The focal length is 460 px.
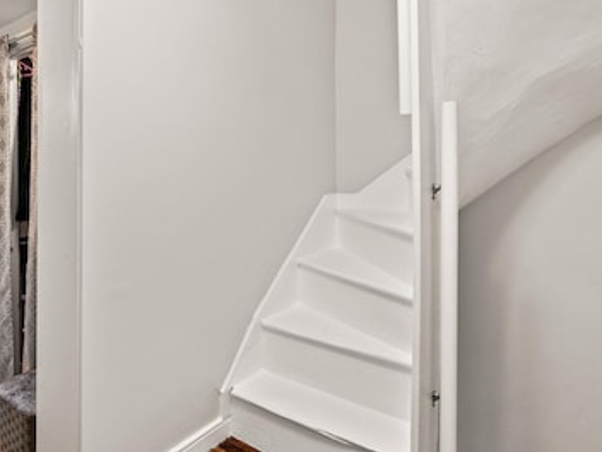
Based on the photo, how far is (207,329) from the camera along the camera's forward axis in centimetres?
162

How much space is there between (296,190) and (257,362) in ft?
2.42

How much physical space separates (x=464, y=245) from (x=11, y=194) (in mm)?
2364

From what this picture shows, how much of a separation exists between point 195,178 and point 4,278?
5.21 ft

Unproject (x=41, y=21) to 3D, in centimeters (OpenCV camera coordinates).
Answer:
(-77, -61, 120)

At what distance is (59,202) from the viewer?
1.20 m

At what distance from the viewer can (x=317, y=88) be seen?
2170 mm

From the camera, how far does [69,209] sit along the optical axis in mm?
1179

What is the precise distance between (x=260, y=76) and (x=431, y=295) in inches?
39.5

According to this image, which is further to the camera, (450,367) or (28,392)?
(28,392)

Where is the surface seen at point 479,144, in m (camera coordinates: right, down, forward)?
(0.66, -0.32, 1.83)

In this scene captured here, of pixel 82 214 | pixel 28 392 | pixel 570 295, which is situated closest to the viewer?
pixel 82 214

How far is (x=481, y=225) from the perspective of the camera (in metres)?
2.27

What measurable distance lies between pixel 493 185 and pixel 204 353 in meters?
1.45

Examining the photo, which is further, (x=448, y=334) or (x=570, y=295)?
(x=570, y=295)

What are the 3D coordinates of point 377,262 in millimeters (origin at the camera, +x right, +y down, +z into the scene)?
(309, 147, 2062)

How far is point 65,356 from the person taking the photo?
48.7 inches

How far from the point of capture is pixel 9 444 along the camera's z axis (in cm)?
173

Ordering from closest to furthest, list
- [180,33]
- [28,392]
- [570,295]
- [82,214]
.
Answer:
[82,214], [180,33], [28,392], [570,295]

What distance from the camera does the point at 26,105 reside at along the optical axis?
235 cm

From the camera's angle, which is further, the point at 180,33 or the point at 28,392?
the point at 28,392

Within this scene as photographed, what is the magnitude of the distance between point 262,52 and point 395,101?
81 centimetres

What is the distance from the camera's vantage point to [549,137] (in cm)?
203
